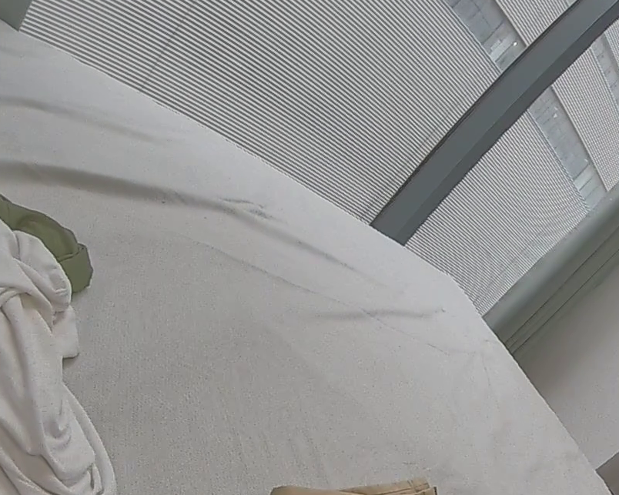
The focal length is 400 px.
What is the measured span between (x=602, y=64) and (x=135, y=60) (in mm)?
1581

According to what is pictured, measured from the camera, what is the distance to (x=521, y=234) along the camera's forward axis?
1651 mm

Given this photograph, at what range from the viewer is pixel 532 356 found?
6.012 ft

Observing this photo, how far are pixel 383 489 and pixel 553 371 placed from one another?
1.846 m

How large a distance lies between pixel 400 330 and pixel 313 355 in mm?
303

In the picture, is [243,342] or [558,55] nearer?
[243,342]

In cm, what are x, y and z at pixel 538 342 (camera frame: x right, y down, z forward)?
(119.5, 44.9, 183.6)

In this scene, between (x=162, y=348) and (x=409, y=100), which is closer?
(x=162, y=348)

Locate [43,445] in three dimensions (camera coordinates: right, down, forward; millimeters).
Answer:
(-150, 93, 186)

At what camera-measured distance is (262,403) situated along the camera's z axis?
361 millimetres

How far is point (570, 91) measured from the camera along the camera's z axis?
1.343m

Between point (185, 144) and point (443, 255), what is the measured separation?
1.131 meters

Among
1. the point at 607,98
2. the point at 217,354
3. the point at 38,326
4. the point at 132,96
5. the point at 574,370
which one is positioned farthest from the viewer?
the point at 574,370

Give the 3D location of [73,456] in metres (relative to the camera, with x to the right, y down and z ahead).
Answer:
(-0.145, 0.109, 0.202)

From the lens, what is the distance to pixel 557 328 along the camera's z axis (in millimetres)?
1798

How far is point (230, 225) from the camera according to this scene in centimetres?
64.6

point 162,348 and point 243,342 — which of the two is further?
point 243,342

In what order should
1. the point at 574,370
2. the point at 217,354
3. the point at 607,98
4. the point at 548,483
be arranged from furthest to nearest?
the point at 574,370 → the point at 607,98 → the point at 548,483 → the point at 217,354

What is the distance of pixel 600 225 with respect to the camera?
154.2 cm

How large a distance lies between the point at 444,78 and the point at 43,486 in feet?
4.924

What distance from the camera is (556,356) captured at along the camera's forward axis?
1735 mm

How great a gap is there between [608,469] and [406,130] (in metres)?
1.877

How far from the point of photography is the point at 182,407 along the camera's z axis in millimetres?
307
